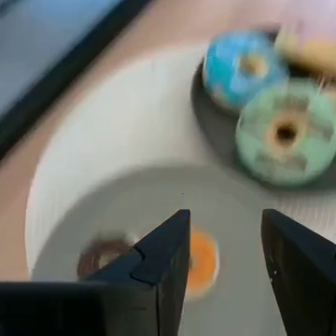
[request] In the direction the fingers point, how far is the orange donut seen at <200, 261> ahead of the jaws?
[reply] Approx. 0.090 meters.
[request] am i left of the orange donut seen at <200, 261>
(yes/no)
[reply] No.
